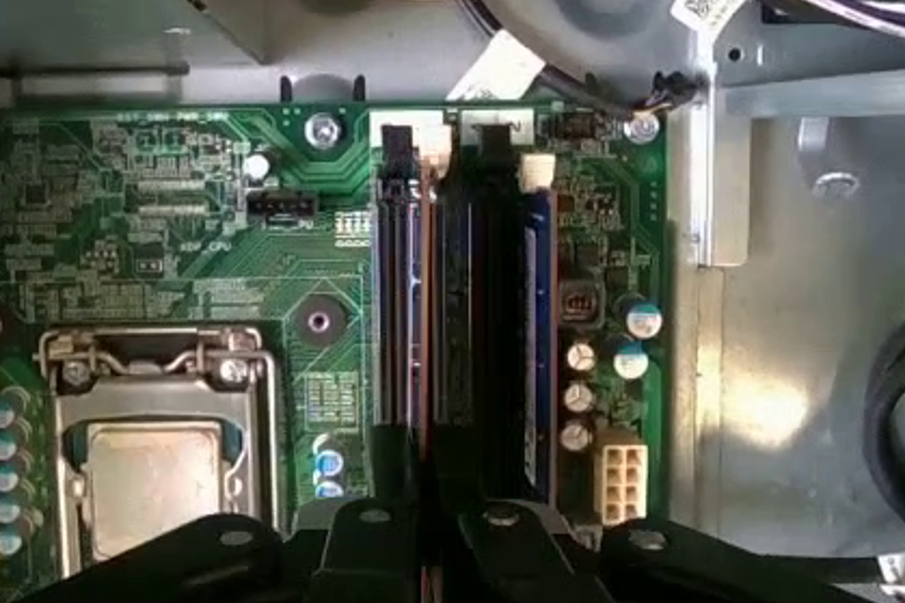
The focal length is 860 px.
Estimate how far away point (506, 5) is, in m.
0.200
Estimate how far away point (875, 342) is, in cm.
21.7
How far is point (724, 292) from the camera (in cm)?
21.5
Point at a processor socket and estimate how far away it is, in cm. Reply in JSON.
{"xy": [167, 444], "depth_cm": 19.3}
